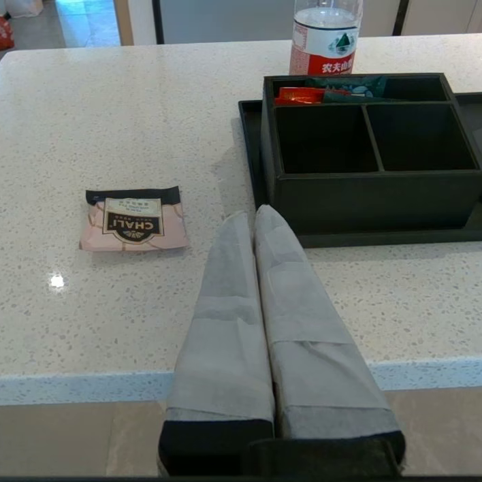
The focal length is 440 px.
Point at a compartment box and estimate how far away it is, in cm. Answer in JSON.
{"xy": [372, 164], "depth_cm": 35.2}
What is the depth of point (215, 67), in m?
0.653
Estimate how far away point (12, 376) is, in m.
0.295
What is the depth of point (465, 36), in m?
0.714
